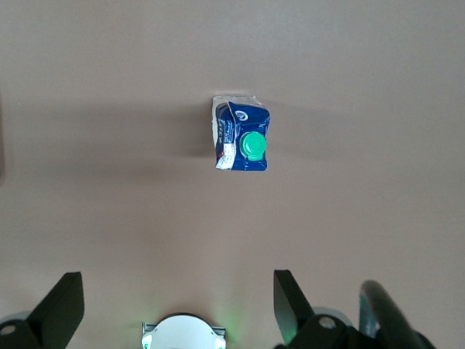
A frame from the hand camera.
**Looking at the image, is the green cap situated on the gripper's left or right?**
right

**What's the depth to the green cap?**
approximately 39.7 centimetres

